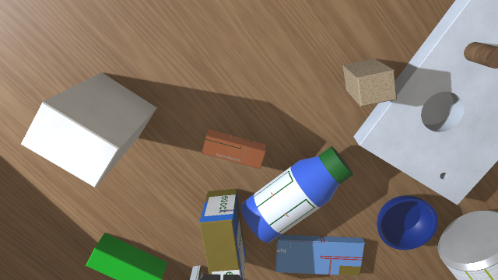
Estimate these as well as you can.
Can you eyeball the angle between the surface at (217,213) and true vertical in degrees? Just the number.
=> 0
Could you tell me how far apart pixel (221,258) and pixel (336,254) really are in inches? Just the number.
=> 4.6
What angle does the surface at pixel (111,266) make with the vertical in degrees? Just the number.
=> 90
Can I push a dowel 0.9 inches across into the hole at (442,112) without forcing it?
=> Yes
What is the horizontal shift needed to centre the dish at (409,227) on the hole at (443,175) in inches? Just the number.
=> 2.1
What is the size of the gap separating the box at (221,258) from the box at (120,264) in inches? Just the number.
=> 2.1
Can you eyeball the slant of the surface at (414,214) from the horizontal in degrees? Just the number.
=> 0
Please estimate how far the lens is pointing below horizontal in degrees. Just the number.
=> 70
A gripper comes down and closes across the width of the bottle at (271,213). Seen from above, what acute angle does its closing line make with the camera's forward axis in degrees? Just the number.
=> 40
